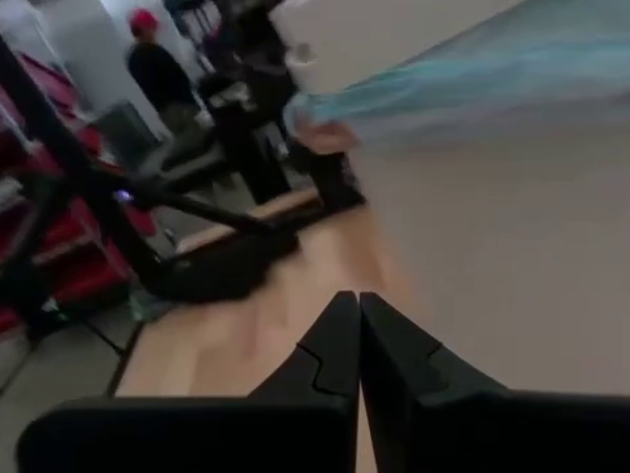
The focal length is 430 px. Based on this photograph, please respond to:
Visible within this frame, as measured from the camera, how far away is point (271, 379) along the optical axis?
0.209 ft

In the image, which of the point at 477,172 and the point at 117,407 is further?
the point at 477,172

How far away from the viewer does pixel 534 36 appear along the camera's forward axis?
16.5 cm

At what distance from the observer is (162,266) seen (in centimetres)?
73.8

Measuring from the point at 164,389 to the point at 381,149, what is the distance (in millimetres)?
452

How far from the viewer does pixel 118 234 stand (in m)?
0.708

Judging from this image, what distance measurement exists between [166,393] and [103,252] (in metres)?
2.355

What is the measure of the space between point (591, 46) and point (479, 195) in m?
0.078

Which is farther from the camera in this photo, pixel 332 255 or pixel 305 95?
pixel 332 255

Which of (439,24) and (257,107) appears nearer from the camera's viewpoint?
(439,24)

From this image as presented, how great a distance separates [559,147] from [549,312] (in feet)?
0.330

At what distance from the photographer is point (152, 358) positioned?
59.8 cm

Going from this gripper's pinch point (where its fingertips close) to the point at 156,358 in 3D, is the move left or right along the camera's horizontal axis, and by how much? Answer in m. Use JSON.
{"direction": "left", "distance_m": 0.232}

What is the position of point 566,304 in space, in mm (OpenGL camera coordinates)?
(144, -39, -244)

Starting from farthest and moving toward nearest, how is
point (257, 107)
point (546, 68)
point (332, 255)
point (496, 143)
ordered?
1. point (332, 255)
2. point (257, 107)
3. point (496, 143)
4. point (546, 68)

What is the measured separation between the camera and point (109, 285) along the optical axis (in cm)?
239.7

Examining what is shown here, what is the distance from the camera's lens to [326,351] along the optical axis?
0.238ft

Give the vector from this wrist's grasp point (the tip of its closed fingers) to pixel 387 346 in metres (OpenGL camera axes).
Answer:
(0.003, 0.000, 0.035)

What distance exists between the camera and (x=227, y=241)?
2.502 ft

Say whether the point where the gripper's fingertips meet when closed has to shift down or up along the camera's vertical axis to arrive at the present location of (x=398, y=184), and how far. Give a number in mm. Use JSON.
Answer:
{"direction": "up", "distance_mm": 46}

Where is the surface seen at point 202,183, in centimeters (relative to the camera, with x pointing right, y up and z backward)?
(-31.0, 14.6, -117.2)

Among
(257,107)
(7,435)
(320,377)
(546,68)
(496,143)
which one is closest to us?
(320,377)

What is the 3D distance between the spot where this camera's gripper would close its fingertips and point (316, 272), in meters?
0.514

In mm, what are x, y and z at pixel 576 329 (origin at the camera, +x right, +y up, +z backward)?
(154, -55, -250)

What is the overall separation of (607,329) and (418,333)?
0.761 ft

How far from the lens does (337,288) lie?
56.5cm

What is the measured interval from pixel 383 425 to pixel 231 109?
1.607 ft
